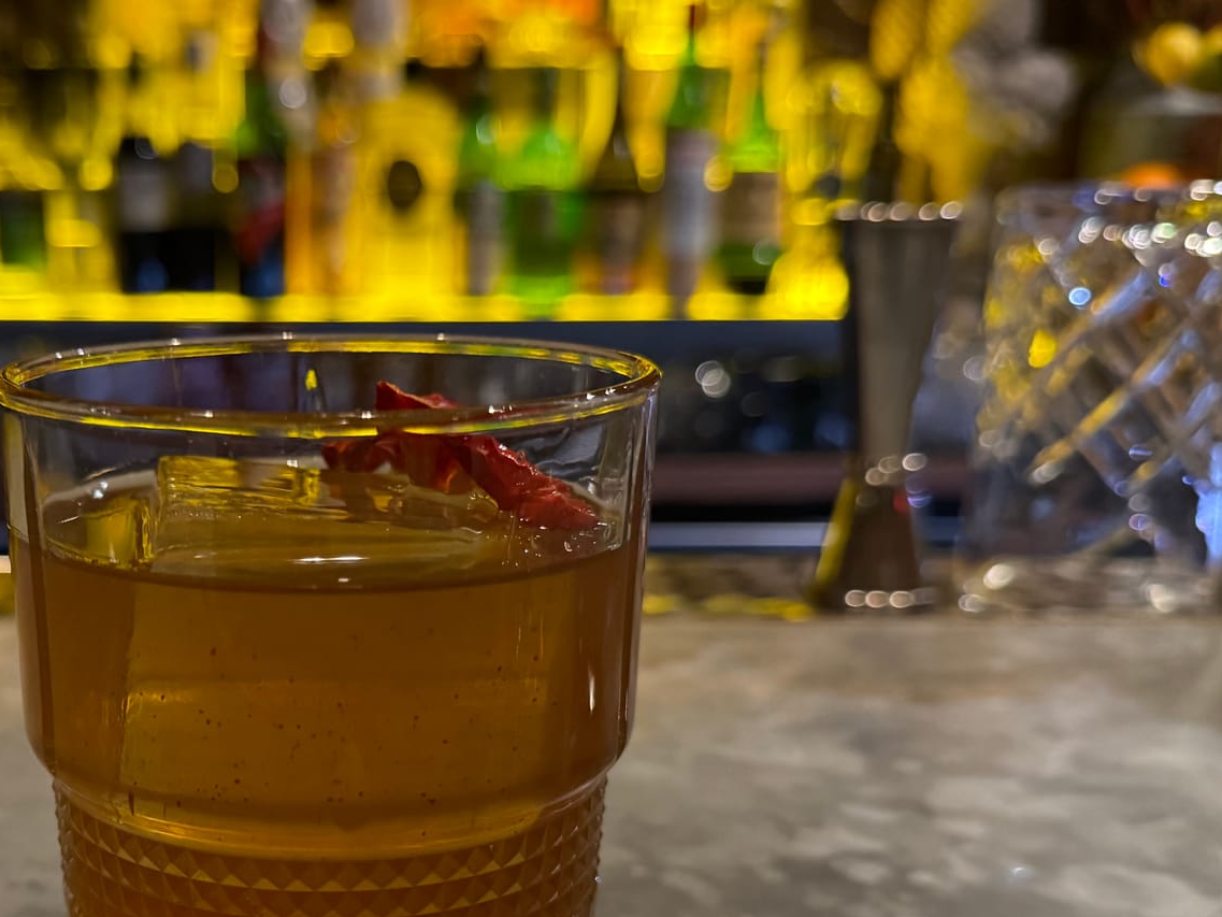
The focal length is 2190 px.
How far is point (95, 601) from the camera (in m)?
0.73
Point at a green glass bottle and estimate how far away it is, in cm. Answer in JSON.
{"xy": [687, 174], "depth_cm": 199.3}
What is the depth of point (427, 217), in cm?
211.3
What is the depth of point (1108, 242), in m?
1.22
